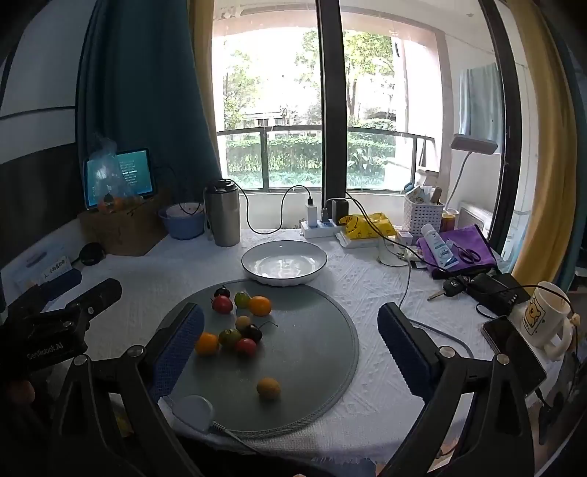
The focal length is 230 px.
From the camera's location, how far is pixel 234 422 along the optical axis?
0.183 metres

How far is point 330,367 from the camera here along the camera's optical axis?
25.5cm

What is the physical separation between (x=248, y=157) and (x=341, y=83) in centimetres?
163.2

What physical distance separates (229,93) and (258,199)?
1064mm

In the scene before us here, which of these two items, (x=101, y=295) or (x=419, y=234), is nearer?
(x=101, y=295)

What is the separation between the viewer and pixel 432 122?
171.1cm

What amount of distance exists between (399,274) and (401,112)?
2.135 metres

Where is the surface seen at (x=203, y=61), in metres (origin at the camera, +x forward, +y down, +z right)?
(0.434, -0.482, -0.233)

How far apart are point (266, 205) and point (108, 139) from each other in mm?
1687

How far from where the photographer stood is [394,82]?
168.0 centimetres

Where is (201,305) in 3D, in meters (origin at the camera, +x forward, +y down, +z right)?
(0.371, 0.118, -0.159)

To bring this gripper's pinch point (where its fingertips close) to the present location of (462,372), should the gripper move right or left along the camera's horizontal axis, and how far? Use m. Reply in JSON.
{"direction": "right", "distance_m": 0.058}

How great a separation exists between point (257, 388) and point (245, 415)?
0.037m

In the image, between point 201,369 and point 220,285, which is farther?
point 220,285

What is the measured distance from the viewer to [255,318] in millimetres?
346

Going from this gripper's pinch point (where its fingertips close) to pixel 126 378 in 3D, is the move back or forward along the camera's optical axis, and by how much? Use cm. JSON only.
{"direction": "back", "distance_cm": 8.0}

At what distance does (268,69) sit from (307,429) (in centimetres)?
217.6

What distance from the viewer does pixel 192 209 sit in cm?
68.4

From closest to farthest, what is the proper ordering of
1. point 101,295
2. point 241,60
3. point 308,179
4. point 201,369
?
point 101,295
point 201,369
point 241,60
point 308,179

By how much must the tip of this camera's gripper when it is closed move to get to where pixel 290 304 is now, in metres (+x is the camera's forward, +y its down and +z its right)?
(0.246, 0.074, -0.001)

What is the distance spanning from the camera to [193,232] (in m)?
0.620

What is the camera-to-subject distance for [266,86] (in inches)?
64.75

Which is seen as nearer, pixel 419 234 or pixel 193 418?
pixel 193 418

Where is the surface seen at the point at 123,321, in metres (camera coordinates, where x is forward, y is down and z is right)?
(0.310, 0.149, -0.305)

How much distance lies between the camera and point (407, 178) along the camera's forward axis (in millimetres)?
2073

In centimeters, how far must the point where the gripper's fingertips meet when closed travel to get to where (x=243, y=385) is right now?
18.4

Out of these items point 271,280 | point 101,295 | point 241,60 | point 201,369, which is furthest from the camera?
point 241,60
